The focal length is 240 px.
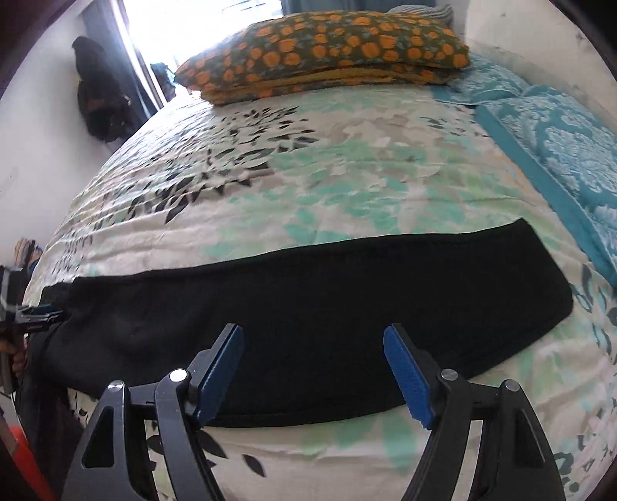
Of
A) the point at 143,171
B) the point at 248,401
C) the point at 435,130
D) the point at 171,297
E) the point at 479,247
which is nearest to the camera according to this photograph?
the point at 248,401

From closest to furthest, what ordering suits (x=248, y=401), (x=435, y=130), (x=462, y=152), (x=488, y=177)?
(x=248, y=401) < (x=488, y=177) < (x=462, y=152) < (x=435, y=130)

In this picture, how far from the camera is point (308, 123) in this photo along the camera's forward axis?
1.456 ft

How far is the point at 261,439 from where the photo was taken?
0.464ft

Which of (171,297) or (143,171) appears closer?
(171,297)

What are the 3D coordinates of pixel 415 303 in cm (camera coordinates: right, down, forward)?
(8.2, 3.0, 17.6)

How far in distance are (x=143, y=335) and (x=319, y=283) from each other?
0.200 metres

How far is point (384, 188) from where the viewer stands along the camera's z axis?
0.923 feet

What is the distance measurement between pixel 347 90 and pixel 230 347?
72.4cm

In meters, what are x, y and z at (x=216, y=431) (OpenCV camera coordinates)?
(-0.077, 0.135, 0.147)

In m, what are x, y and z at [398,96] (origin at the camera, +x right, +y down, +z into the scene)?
(0.227, -0.443, 0.478)

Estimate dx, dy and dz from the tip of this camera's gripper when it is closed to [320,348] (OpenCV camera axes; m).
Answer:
(0.005, 0.028, 0.047)

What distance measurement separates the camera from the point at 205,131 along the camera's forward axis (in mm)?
542

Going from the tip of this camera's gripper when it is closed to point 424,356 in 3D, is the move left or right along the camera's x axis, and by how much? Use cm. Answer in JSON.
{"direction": "right", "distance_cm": 4.3}

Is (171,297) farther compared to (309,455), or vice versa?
(171,297)

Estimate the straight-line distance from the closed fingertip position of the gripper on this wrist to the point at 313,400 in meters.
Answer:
0.067

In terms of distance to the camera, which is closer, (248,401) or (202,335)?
(248,401)

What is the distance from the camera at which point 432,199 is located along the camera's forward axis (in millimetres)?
256

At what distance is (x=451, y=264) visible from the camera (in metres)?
0.189

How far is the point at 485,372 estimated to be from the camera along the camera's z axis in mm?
135

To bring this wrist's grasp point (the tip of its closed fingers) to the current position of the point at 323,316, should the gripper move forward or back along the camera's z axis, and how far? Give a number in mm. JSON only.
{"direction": "forward", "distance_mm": 63}

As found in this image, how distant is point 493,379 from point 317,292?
0.170 meters

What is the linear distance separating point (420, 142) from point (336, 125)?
0.575 feet

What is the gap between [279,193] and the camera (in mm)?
315

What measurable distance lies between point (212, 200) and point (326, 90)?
53.1 cm

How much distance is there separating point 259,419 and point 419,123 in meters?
0.521

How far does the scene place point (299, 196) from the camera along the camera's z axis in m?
0.302
